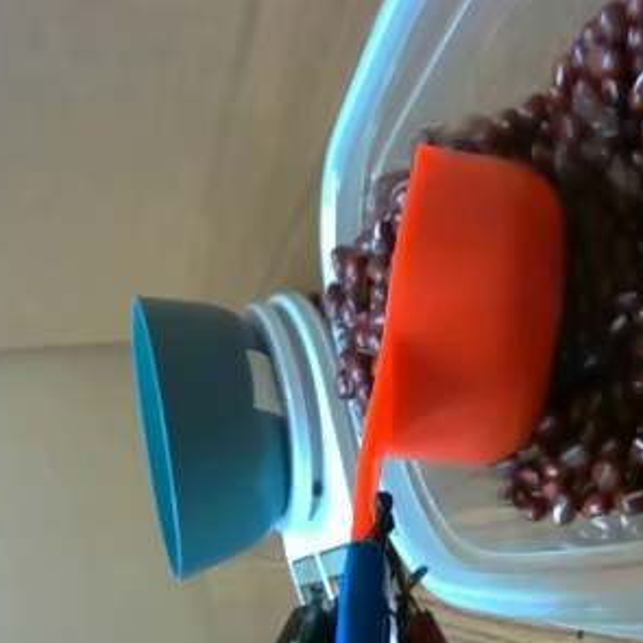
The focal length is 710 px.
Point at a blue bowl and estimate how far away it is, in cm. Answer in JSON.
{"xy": [210, 402], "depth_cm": 35.3}
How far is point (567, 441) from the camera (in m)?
0.148
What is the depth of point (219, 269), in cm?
70.7
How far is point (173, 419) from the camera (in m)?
0.340
